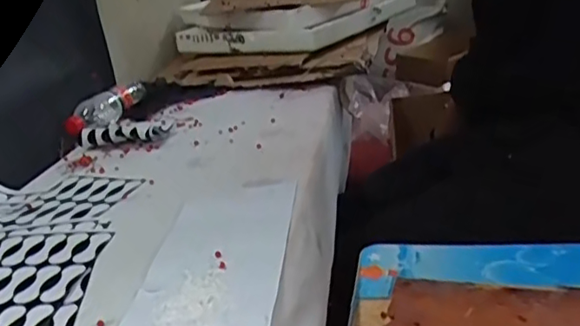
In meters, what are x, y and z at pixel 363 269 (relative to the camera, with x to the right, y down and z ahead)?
(0.115, 0.166, 0.937)

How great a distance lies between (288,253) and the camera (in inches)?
25.46

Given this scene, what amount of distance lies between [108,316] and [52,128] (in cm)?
61.7

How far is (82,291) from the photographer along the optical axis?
0.621 m

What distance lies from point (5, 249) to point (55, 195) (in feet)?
0.535

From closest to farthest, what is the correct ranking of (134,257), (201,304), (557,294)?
(201,304), (134,257), (557,294)

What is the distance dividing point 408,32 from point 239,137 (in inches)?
62.15

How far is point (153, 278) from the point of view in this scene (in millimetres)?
623

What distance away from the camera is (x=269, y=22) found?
1408 mm

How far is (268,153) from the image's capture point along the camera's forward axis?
0.928 m

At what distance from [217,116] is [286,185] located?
1.271ft

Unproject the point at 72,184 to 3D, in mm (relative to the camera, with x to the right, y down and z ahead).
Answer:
(-332, 32, 917)

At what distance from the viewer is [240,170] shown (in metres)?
0.880

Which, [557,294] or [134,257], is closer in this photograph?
[134,257]

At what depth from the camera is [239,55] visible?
56.85 inches

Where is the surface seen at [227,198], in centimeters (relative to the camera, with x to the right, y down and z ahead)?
(-8.1, 4.7, 77.4)

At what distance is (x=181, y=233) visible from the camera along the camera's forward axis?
0.711 metres

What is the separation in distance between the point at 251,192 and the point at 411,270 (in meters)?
0.317

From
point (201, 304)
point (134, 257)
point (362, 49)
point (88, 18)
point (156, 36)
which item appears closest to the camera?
point (201, 304)

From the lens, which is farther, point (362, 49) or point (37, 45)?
point (362, 49)

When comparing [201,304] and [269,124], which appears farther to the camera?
[269,124]

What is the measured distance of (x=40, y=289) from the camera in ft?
2.061

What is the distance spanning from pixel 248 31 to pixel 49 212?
77.2 cm
